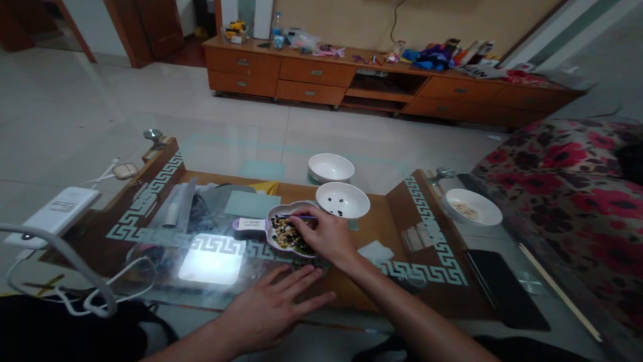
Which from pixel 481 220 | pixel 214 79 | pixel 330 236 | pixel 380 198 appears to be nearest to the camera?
pixel 330 236

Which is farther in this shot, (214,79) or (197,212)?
(214,79)

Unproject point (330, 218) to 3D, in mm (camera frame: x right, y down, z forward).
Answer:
(11, 84, 397)

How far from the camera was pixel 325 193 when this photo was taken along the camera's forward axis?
544 mm

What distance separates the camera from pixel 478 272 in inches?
21.11

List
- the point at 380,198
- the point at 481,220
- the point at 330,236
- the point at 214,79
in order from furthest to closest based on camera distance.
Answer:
the point at 214,79
the point at 380,198
the point at 481,220
the point at 330,236

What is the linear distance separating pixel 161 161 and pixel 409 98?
6.291 ft

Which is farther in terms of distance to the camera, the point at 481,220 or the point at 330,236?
the point at 481,220

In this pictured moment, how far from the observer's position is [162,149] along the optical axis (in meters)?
0.625

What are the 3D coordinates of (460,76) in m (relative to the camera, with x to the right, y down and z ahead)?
(0.935, -0.964, 1.637)

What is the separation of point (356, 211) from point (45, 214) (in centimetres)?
62.3

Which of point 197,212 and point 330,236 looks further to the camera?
point 197,212

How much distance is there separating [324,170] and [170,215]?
588mm

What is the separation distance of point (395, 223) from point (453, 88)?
148.0 centimetres

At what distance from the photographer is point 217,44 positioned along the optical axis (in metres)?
1.248

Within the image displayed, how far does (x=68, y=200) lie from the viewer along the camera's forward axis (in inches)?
13.76

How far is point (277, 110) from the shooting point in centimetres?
181.2

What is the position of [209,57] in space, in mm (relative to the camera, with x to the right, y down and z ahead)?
(-770, -1147, 1293)

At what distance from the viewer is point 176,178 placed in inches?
32.85

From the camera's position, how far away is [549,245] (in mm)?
1111

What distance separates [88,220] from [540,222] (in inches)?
62.08

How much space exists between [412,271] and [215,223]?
1.813 ft

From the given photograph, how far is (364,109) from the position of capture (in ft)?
6.026
